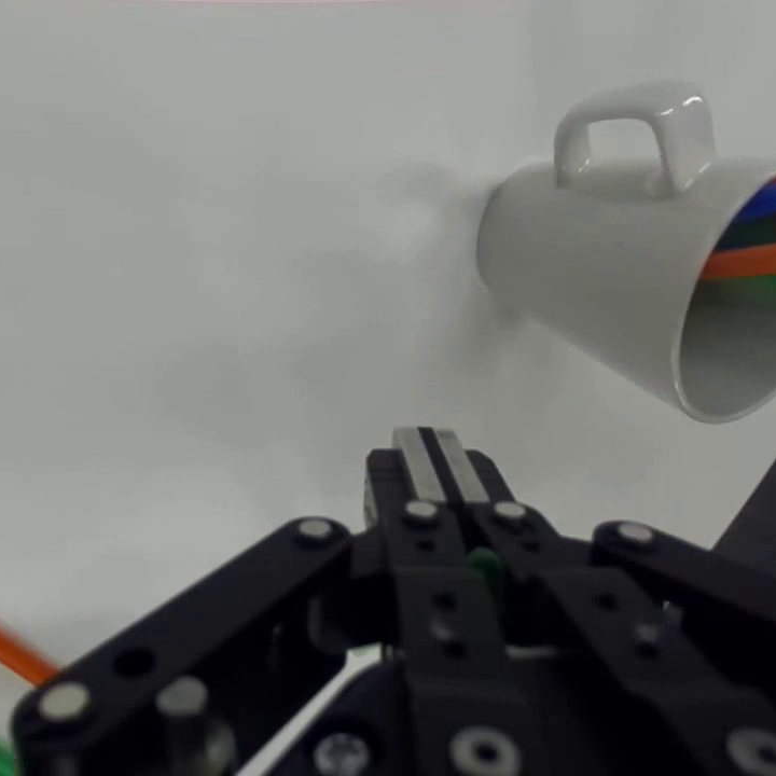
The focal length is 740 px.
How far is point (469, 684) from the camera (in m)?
0.079
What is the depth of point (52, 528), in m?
0.275
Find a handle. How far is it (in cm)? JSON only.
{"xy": [665, 104], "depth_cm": 22.3}
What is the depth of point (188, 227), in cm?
25.5
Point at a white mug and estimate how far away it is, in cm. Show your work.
Position in the image: (604, 227)
Endpoints: (601, 360), (721, 157)
Span in the image = √((721 - 601)² + (360 - 157)²) = 236 px
Physical span ≈ 7.5 cm
Depth = focal length · physical span / span in the image = 740 · 7.5 / 236 = 23.5 cm
